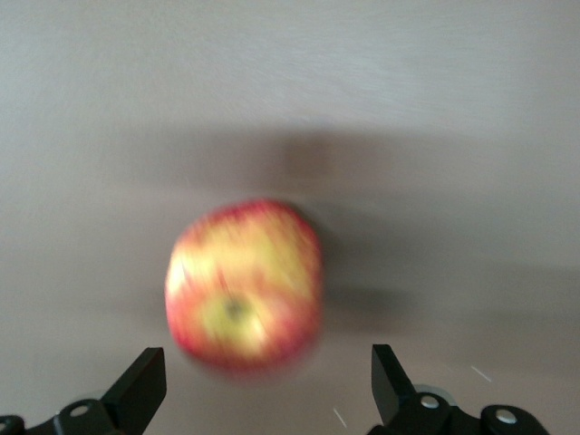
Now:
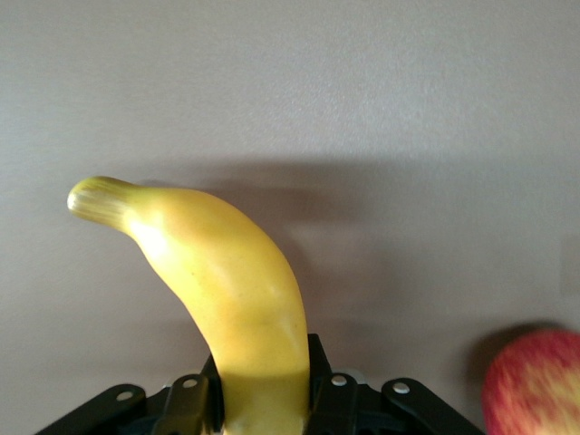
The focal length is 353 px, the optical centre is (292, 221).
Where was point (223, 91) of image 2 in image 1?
out of view
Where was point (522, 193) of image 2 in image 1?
[242, 70]
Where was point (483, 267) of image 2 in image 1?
[212, 141]
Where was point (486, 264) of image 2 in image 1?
[214, 138]
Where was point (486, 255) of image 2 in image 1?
[214, 129]
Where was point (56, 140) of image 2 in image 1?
out of view
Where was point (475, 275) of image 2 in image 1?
[205, 148]
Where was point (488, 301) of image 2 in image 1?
[219, 174]
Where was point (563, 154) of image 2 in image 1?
[276, 33]
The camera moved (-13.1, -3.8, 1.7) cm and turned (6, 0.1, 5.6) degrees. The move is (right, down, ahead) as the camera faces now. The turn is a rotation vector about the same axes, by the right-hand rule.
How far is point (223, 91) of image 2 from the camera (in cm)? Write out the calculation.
In image 1: out of view, so can't triangulate
Depth ≈ 15.3 cm
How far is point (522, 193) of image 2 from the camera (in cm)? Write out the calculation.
In image 1: (242, 70)
Lens distortion: small
Without the rotation = (242, 70) rotated by (-6, -0.1, -5.6) degrees = (231, 117)
Parallax in x = 231 - 522 = -291 px
Pixels from centre = 231 - 292 = -61 px
Depth = (focal length · move right - pixels from centre · move ahead) / parallax = (353 · (-13.1) - (-61) · 1.7) / (-291) = (-4624.3 - (-103.7)) / (-291) = -4520.6 / (-291) = 15.5 cm
